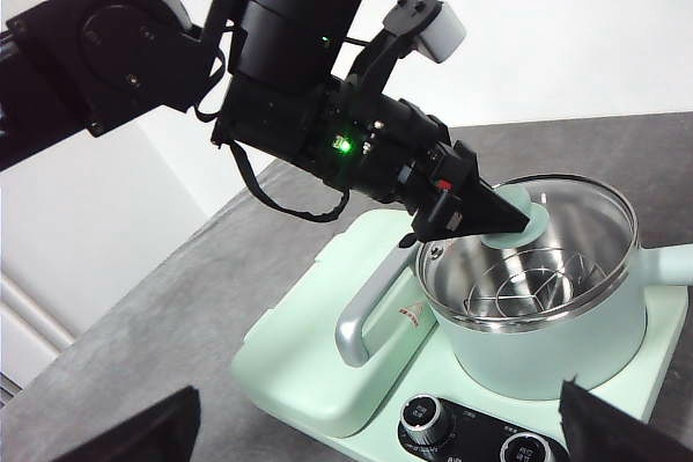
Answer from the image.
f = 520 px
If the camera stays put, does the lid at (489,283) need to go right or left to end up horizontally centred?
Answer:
Left.
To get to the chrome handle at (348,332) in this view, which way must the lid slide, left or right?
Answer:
Left.
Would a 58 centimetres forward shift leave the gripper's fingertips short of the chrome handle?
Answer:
No.
